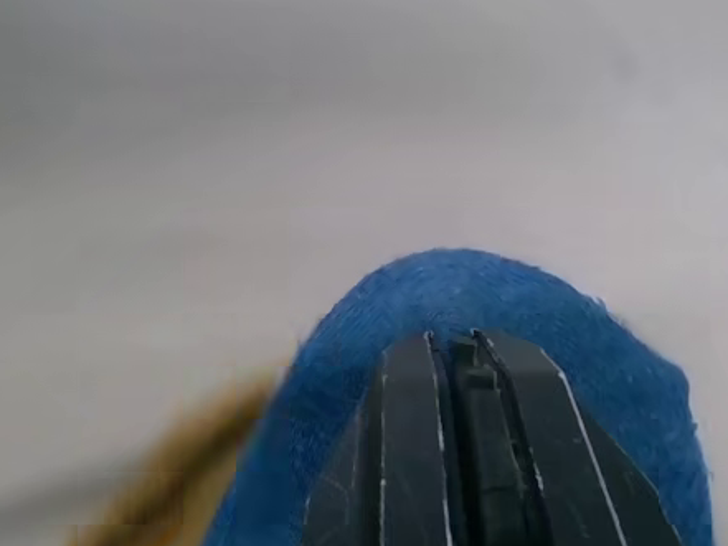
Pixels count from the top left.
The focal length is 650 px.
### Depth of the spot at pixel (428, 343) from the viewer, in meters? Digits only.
0.092

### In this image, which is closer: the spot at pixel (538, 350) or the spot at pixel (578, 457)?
spot at pixel (578, 457)

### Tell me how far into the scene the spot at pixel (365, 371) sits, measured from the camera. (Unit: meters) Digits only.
0.103

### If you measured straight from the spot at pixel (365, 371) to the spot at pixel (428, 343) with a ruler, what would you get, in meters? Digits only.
0.016

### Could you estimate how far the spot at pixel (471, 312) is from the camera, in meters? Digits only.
0.111

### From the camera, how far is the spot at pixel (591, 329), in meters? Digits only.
0.116

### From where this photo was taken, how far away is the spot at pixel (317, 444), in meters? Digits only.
0.098

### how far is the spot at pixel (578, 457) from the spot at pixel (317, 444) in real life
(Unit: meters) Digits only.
0.045

